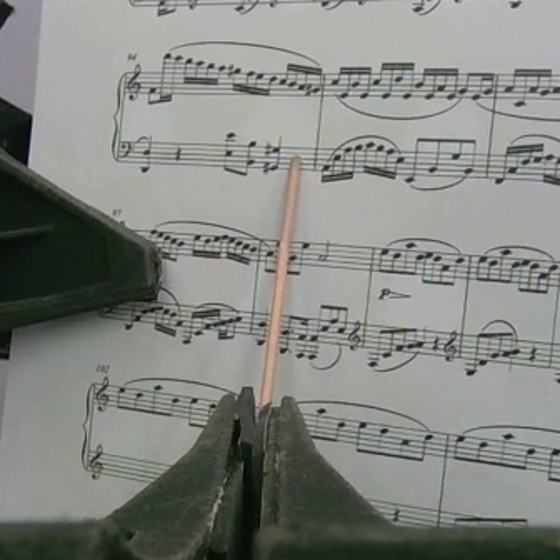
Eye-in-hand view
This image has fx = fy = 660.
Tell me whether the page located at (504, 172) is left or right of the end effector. Right.
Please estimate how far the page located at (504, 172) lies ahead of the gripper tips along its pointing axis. 55 mm.
